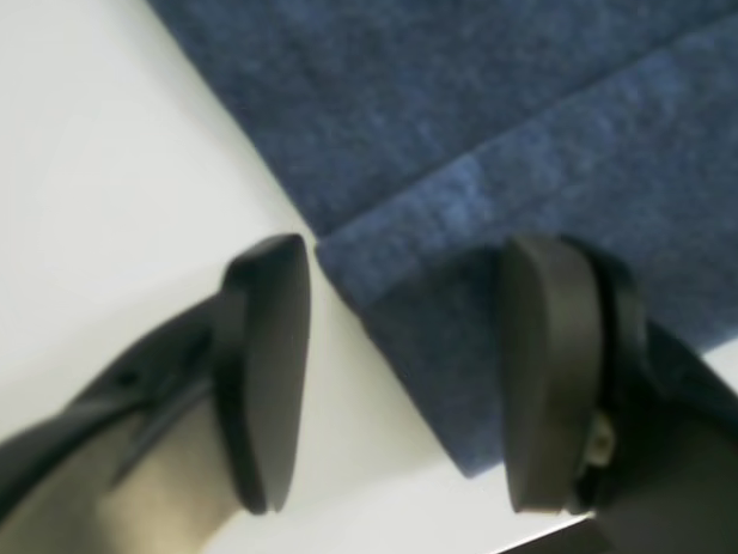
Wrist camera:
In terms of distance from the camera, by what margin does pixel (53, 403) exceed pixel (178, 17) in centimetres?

3.1 cm, approximately.

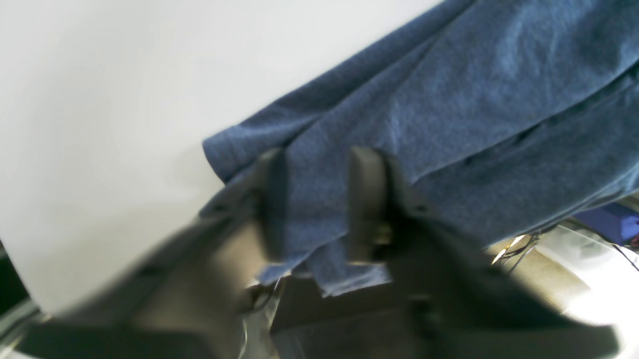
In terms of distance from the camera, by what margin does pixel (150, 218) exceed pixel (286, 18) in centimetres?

4.7 cm, approximately.

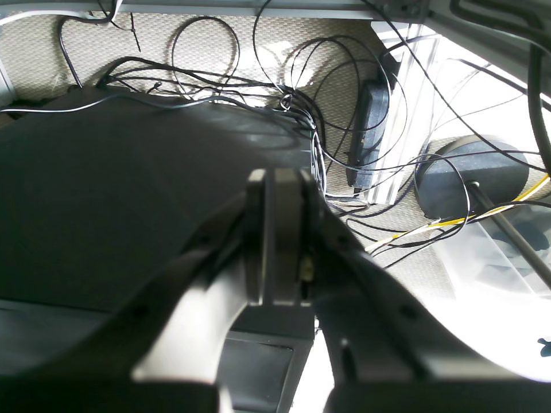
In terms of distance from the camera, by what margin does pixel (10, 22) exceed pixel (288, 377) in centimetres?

27.4 cm, approximately.

